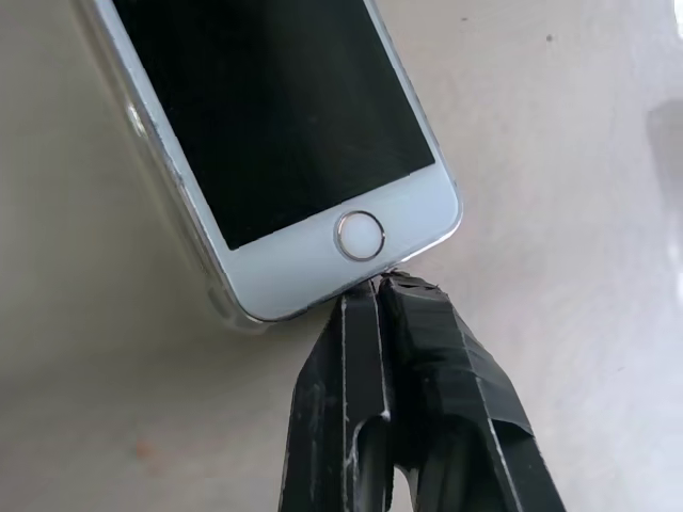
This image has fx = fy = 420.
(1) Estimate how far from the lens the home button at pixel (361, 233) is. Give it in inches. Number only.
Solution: 3.6
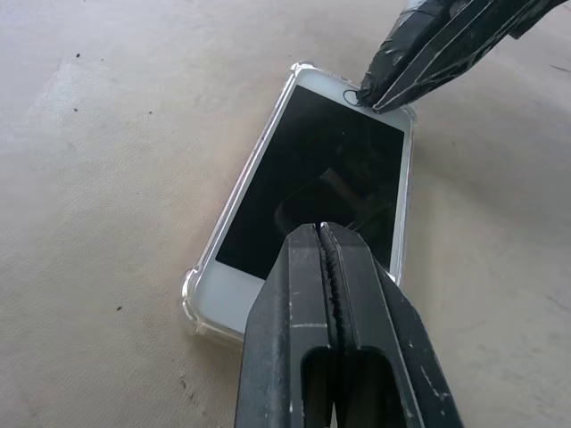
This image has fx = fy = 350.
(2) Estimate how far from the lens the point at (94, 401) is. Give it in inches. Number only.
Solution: 3.1
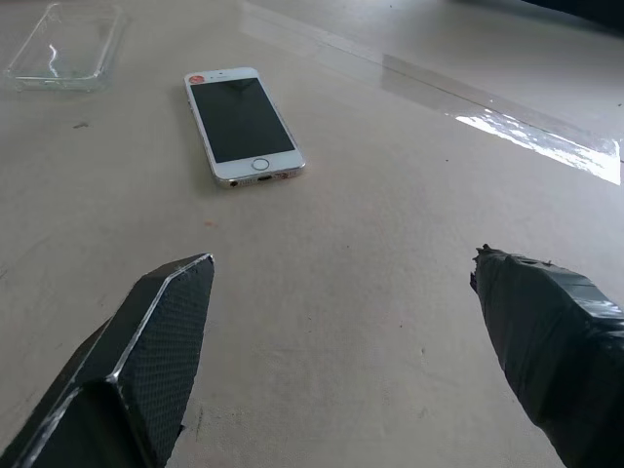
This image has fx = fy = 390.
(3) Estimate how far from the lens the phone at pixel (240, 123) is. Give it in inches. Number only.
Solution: 9.8
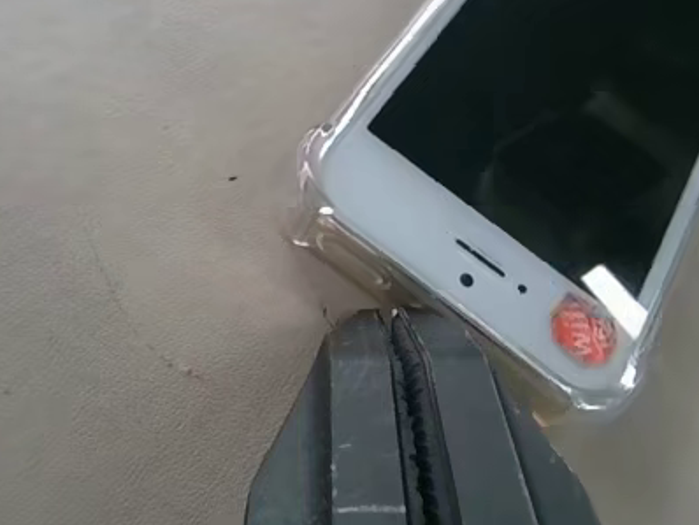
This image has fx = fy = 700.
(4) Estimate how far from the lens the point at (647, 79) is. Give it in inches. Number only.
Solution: 5.1
